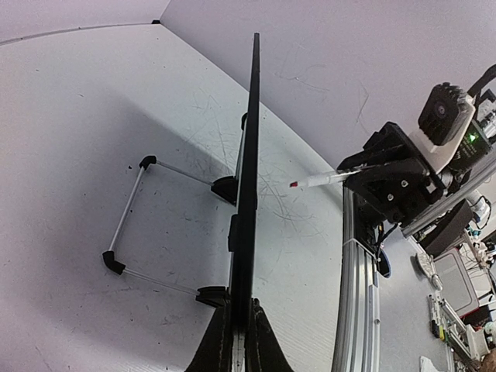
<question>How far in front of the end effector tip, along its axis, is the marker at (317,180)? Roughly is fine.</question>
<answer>Close to 12 cm.</answer>
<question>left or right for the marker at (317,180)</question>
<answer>I'd say right.</answer>
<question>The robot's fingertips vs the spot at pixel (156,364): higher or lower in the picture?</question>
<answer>In the picture, the robot's fingertips appear higher than the spot at pixel (156,364).</answer>
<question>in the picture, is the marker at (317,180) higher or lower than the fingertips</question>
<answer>The marker at (317,180) is higher in the picture.</answer>
